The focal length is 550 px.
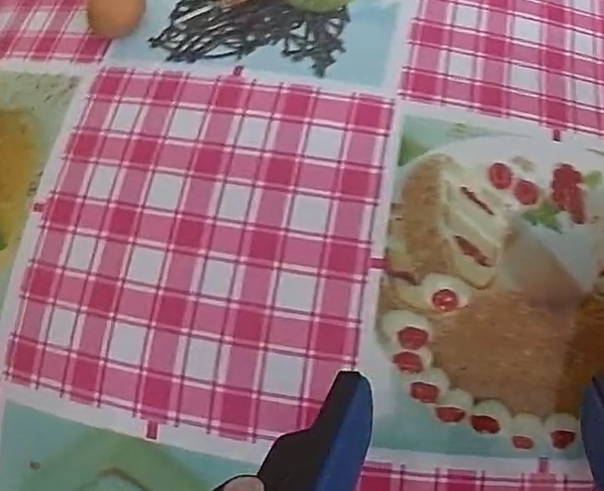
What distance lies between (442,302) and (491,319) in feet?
0.055

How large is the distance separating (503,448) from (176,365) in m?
0.103

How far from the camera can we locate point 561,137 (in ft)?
0.599

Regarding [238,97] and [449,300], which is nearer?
[449,300]

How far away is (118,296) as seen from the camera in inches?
6.89

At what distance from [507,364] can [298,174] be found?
0.301 feet

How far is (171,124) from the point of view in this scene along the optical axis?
0.636ft

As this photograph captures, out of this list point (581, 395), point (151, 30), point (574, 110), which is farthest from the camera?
point (151, 30)

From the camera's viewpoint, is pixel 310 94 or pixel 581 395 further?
pixel 310 94

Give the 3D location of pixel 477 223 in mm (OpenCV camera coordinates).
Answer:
(58, -7, 175)

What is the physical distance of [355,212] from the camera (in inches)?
7.04

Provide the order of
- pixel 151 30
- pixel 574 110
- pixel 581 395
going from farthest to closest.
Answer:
pixel 151 30 > pixel 574 110 > pixel 581 395

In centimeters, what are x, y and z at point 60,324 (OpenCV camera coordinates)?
(-8.3, 2.6, 17.3)

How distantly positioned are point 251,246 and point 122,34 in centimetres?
10.5

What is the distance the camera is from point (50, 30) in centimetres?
21.5

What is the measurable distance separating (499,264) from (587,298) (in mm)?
33

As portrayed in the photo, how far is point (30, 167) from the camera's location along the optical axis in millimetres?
193

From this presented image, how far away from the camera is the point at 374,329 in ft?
0.546

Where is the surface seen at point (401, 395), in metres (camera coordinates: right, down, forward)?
(0.028, 0.045, 0.159)

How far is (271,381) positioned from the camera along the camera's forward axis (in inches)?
6.42

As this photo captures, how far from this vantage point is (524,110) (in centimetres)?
18.7

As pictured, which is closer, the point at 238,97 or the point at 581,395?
the point at 581,395

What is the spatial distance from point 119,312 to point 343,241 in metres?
0.077
